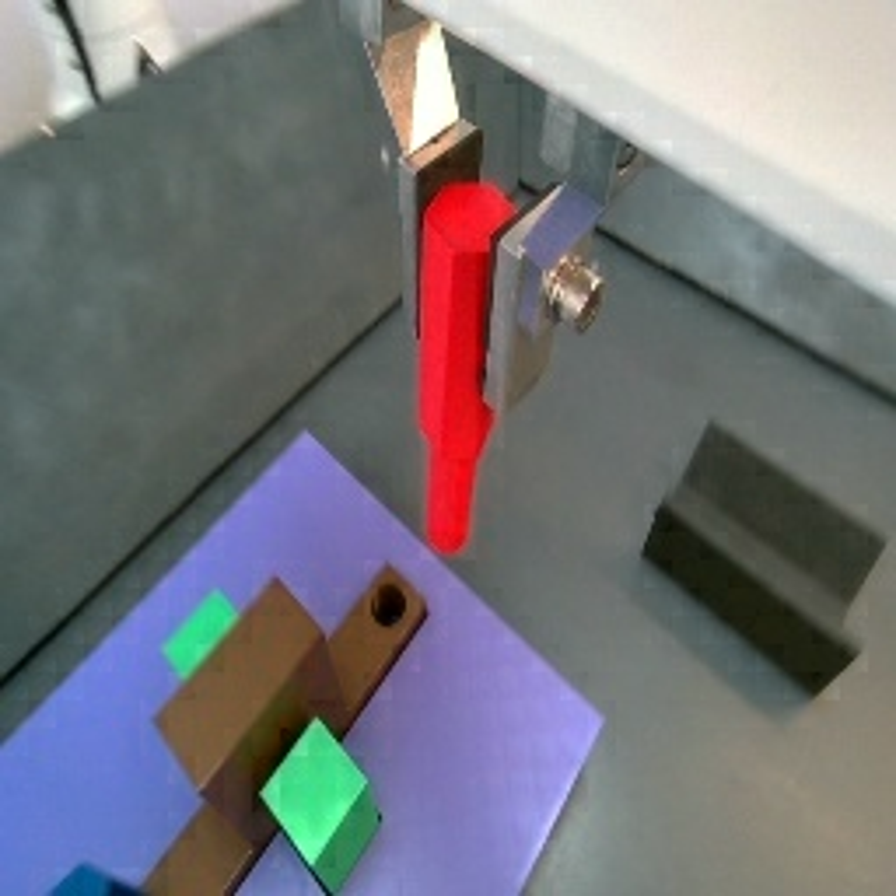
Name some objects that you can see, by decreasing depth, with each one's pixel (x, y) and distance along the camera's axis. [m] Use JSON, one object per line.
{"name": "black plastic block", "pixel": [771, 554], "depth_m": 0.375}
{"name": "brown block", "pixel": [390, 610], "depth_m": 0.320}
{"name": "purple square board", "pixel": [470, 750], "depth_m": 0.274}
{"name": "green block", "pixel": [215, 614], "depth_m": 0.250}
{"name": "brown block", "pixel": [211, 855], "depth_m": 0.244}
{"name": "green block", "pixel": [323, 803], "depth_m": 0.212}
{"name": "brown block", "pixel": [232, 722], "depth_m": 0.202}

